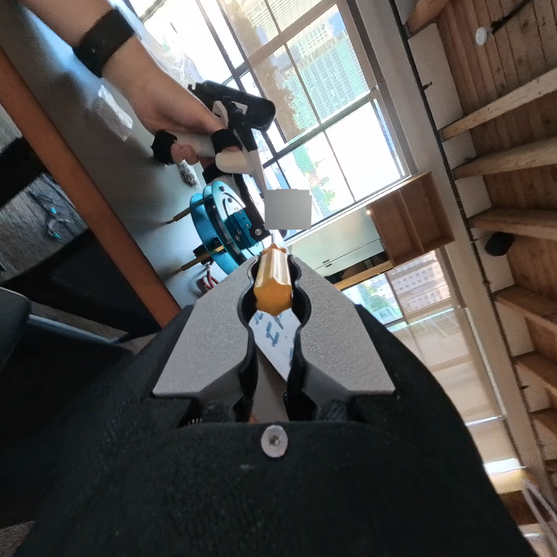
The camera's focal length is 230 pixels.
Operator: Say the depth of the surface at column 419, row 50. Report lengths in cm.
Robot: 273.6 centimeters.
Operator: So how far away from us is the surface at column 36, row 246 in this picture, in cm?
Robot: 123.6 centimeters.
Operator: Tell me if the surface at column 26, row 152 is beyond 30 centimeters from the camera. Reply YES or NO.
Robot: YES.
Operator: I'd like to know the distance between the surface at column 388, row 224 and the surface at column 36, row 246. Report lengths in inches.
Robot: 141.4 inches.
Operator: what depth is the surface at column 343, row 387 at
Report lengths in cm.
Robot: 6.4 centimeters.
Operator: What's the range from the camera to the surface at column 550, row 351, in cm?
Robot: 335.0 centimeters.
